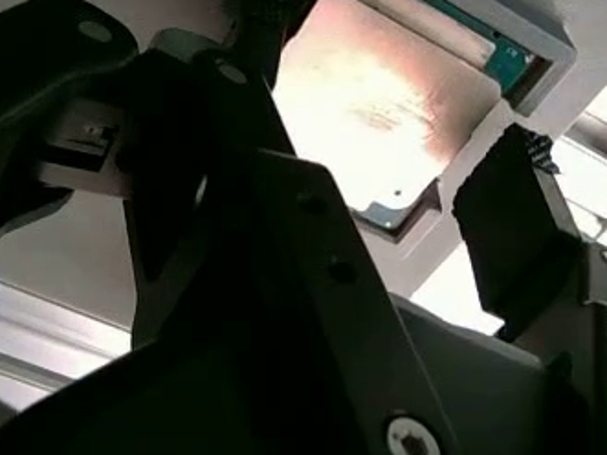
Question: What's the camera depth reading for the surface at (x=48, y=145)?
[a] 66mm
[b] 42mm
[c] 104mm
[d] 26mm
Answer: [c] 104mm

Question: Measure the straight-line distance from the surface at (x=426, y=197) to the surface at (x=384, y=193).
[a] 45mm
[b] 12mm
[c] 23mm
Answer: [b] 12mm

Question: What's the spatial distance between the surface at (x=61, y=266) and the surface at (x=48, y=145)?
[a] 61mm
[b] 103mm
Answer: [b] 103mm

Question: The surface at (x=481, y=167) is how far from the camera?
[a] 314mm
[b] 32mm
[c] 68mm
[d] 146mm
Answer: [d] 146mm

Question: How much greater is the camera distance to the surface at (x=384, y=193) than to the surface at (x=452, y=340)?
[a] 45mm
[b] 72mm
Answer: [b] 72mm

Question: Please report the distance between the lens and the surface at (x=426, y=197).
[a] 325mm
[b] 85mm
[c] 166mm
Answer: [c] 166mm

